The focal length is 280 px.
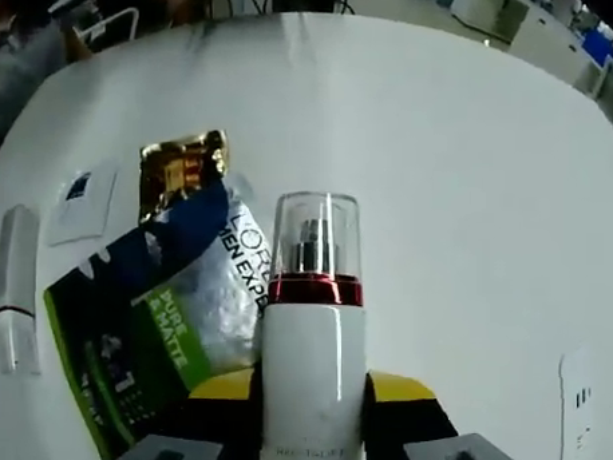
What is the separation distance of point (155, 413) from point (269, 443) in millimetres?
68

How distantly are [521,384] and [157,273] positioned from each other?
0.227 m

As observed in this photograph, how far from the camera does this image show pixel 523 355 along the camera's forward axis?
0.128 metres

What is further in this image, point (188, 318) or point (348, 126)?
point (348, 126)

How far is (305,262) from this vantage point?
0.108 meters

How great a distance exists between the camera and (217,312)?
13.1 cm

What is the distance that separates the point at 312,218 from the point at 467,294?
0.105 m

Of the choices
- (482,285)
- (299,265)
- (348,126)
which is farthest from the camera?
(348,126)

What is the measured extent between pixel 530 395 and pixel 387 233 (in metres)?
0.147

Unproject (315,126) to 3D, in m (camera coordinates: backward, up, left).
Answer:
(-0.195, 0.075, -0.006)

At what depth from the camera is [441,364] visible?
127 mm

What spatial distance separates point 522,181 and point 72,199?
1.193 feet

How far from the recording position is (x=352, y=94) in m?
0.217

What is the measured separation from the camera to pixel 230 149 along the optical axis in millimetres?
182

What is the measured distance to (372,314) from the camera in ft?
0.453

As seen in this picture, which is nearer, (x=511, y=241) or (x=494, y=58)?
(x=511, y=241)

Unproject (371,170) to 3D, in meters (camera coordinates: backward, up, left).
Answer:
(-0.180, 0.039, -0.042)

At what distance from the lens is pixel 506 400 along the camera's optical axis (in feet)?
0.378

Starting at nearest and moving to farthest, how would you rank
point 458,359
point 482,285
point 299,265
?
point 299,265 → point 458,359 → point 482,285

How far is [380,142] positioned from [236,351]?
16.3 centimetres

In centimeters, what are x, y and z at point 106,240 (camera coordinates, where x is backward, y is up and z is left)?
(-14.8, -0.4, 12.7)

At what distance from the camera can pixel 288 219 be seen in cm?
12.1

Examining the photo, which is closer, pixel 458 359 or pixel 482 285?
pixel 458 359
